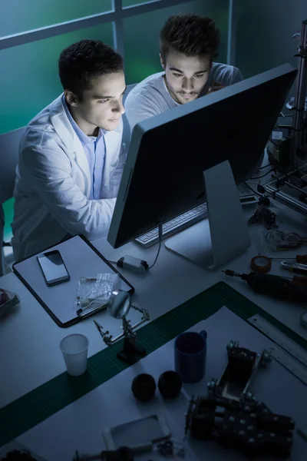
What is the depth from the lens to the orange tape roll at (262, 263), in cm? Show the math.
Edges: (250, 264), (271, 264)
True size parallel to the image plane ~ 6.6 cm
Size in the image = 271 - 250 = 21 px
Focal length ~ 510 px
Distance from the camera = focal length * true size / size in the image = 510 * 6.6 / 21 = 160.3 cm
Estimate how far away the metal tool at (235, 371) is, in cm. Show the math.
Edges: (208, 394), (270, 353)
True size parallel to the image plane ~ 18.1 cm
Size in the image = sqrt((270 - 208)**2 + (394 - 353)**2) = 74 px
Distance from the camera = focal length * true size / size in the image = 510 * 18.1 / 74 = 124.7 cm
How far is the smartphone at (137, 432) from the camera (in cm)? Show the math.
Edges: (105, 444), (167, 424)
True size parallel to the image plane ~ 14.6 cm
Size in the image = sqrt((167 - 105)**2 + (444 - 424)**2) = 65 px
Distance from the camera = focal length * true size / size in the image = 510 * 14.6 / 65 = 114.6 cm
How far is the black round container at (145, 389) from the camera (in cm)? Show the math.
Edges: (143, 373), (143, 402)
True size parallel to the image plane ~ 7.1 cm
Size in the image = 402 - 373 = 29 px
Distance from the camera = focal length * true size / size in the image = 510 * 7.1 / 29 = 124.9 cm
